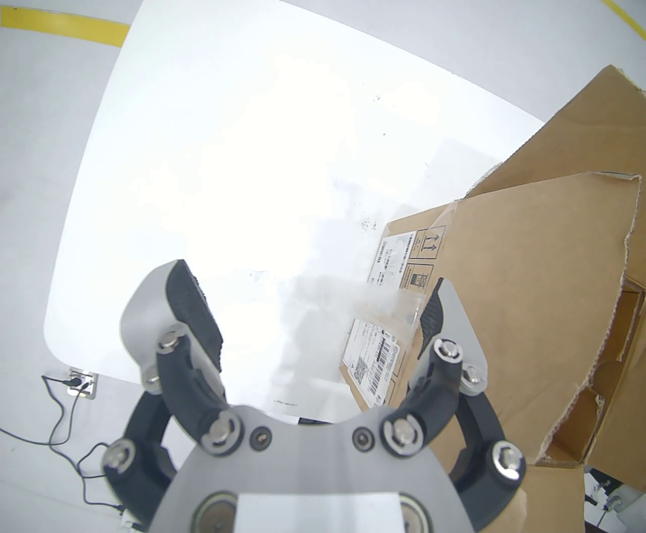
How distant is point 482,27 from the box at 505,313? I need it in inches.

As the crow flies, the box at 505,313 to point 482,27 is 62.7 inches.

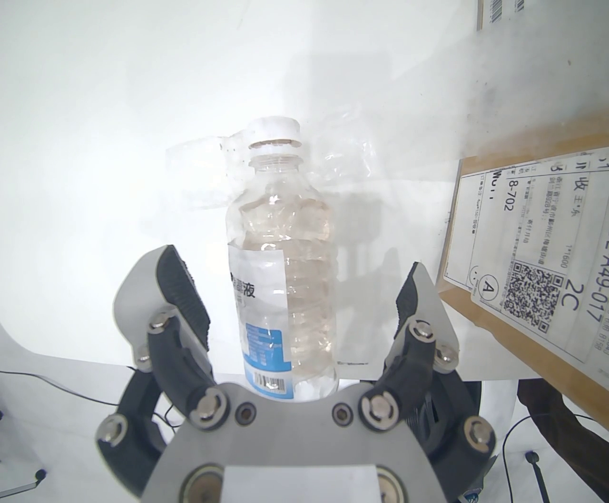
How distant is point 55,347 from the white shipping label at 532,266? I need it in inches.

As the crow flies, the white shipping label at 532,266 to point 55,347 is 15.1 inches.

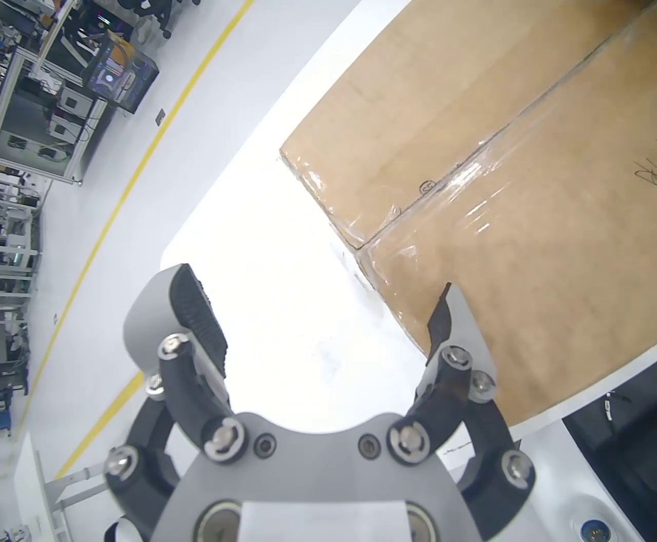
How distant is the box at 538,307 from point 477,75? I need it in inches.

As the crow flies, point 477,75 to the box at 538,307 is 5.4 inches.

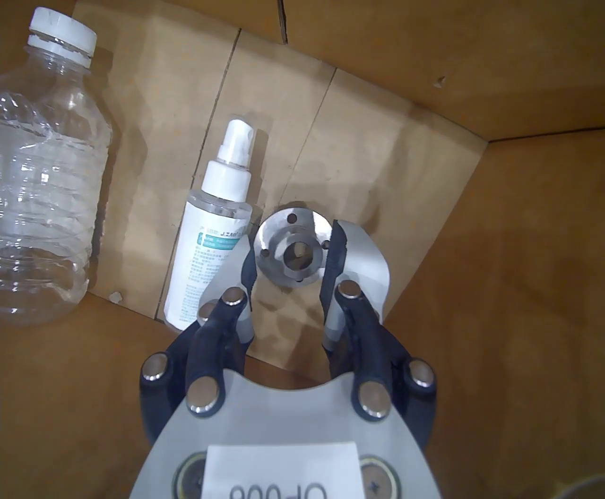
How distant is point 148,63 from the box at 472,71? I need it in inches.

As the crow flies, the box at 472,71 to point 148,63 is 7.1 inches.

